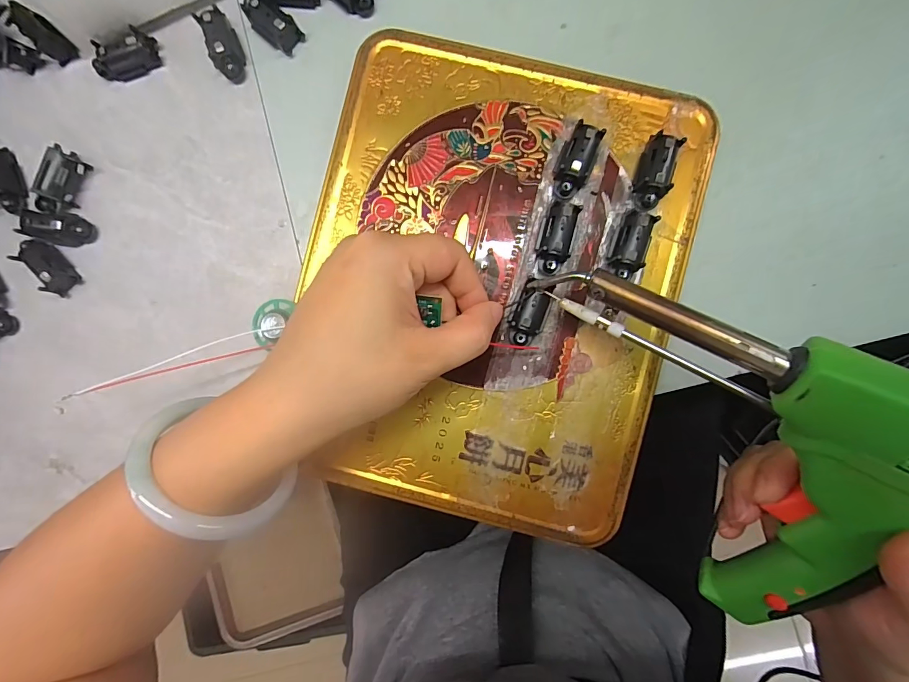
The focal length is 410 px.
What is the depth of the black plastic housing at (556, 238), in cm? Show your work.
Edges: (565, 201), (547, 275)
Actual size ≈ 3.8 cm
Apparent size = √((565 − 547)² + (275 − 201)²) = 76 px
Distance = focal length × actual size ÷ apparent size = 410 × 3.8 ÷ 76 = 20.5 cm
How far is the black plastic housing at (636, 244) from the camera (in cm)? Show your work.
Edges: (645, 211), (620, 277)
Actual size ≈ 3.5 cm
Apparent size = √((645 − 620)² + (277 − 211)²) = 71 px
Distance = focal length × actual size ÷ apparent size = 410 × 3.5 ÷ 71 = 20.2 cm
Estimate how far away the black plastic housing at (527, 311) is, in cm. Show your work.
Edges: (538, 287), (518, 345)
Actual size ≈ 3.0 cm
Apparent size = √((538 − 518)² + (345 − 287)²) = 61 px
Distance = focal length × actual size ÷ apparent size = 410 × 3.0 ÷ 61 = 20.2 cm
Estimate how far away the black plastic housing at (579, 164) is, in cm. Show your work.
Edges: (589, 124), (560, 199)
Actual size ≈ 4.0 cm
Apparent size = √((589 − 560)² + (199 − 124)²) = 80 px
Distance = focal length × actual size ÷ apparent size = 410 × 4.0 ÷ 80 = 20.5 cm
